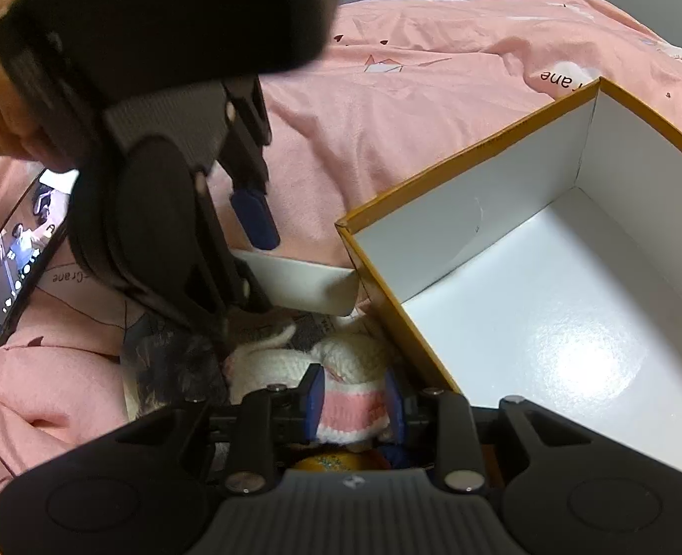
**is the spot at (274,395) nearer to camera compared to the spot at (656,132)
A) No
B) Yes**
B

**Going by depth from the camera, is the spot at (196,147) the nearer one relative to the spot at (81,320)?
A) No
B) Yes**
B

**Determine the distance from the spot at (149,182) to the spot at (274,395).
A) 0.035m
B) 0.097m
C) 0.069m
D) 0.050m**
C

